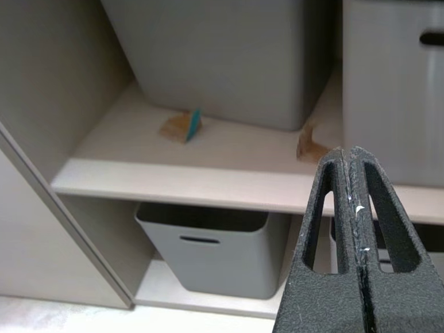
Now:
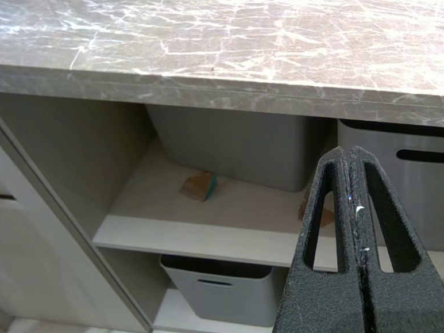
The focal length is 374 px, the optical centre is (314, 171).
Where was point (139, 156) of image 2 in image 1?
[112, 98]
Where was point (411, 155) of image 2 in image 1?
[439, 39]
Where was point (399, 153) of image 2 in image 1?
[423, 38]
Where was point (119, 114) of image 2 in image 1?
[84, 41]
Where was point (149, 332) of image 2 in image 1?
[130, 307]
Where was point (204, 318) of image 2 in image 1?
[193, 290]
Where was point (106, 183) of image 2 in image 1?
[68, 120]
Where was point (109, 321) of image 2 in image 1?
[85, 295]
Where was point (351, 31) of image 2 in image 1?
out of view
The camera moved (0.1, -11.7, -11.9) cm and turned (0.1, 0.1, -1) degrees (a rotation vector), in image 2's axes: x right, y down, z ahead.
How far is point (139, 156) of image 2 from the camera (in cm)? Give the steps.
Same point in image 1: (112, 98)
Lens distortion: small
Without the rotation = (112, 98) rotated by (-0.1, -0.1, 1) degrees = (113, 95)
Shift in y = 95 - 156 = -61 px
Pixels from centre = 95 - 171 = -76 px
Depth = (focal length × move down - pixels from centre × move ahead) / shift = (374 × (-11.7) - (-76) × (-11.9)) / (-61) = (-4375.8 - 904.4) / (-61) = -5280.2 / (-61) = 86.6 cm
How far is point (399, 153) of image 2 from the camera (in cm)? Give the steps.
Same point in image 1: (423, 38)
Lens distortion: small
Without the rotation = (423, 38) rotated by (-0.1, -0.1, 1) degrees = (425, 41)
Shift in y = 41 - 153 = -112 px
Pixels from centre = 41 - 171 = -130 px
Depth = (focal length × move down - pixels from centre × move ahead) / shift = (374 × (-11.7) - (-130) × (-11.9)) / (-112) = (-4375.8 - 1547) / (-112) = -5922.8 / (-112) = 52.9 cm
